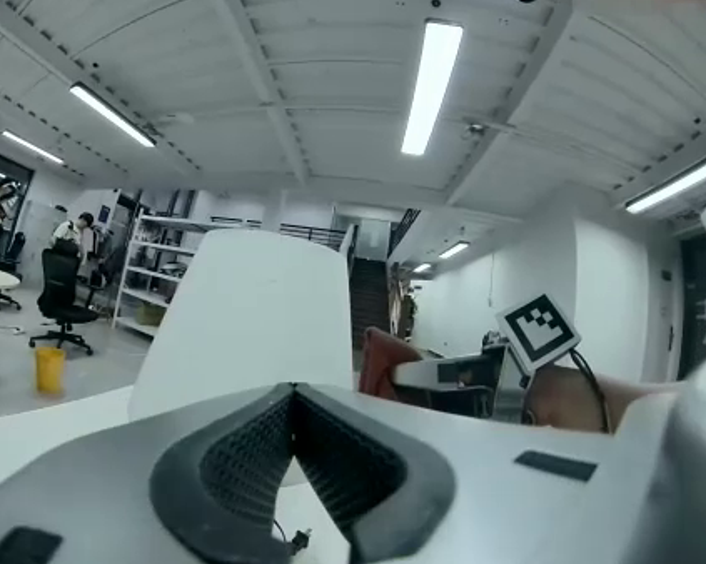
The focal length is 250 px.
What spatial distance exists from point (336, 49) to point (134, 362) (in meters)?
3.502

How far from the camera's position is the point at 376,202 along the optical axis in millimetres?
3428

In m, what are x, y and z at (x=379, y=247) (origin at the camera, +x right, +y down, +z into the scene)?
(0.665, -0.831, 6.239)

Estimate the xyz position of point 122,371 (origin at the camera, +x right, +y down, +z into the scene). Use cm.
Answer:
(-214.0, 93.6, 172.3)

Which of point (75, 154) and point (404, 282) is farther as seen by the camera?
point (404, 282)

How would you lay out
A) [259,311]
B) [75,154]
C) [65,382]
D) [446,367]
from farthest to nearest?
[75,154], [65,382], [446,367], [259,311]

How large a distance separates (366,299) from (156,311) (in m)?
4.459

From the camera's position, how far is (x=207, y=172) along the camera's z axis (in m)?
3.445

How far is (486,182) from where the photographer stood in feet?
9.578

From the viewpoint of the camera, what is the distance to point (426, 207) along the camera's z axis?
136.66 inches

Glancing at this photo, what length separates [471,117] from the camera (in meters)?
1.781

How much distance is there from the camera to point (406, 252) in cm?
536.1

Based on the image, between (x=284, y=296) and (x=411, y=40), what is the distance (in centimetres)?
208.1

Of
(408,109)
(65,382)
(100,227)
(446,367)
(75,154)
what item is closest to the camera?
(446,367)

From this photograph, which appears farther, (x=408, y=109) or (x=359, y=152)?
(x=359, y=152)

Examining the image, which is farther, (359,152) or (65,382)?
(359,152)

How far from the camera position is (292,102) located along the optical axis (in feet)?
6.483

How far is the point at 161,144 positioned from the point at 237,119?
1.373m

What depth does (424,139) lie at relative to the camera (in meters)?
1.846

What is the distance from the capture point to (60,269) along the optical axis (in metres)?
1.453

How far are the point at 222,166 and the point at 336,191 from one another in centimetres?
181.8

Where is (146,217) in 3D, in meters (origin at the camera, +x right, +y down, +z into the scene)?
(-3.089, -0.963, 2.898)

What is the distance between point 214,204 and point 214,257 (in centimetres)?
594.5
